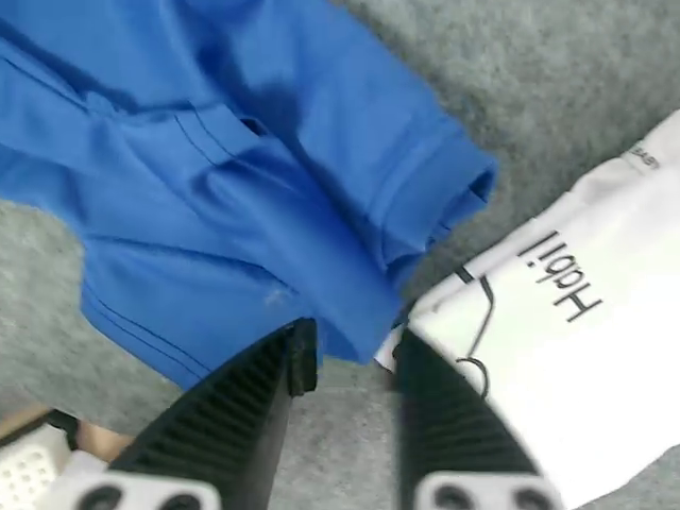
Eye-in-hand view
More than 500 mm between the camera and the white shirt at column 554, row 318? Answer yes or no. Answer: No.
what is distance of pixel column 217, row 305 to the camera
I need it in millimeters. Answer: ~233 mm.
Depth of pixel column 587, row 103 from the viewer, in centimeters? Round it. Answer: ~20 cm.
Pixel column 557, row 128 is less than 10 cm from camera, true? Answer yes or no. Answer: No.
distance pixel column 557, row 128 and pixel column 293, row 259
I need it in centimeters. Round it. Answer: ~13 cm.
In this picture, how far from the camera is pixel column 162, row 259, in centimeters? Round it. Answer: ~22 cm.
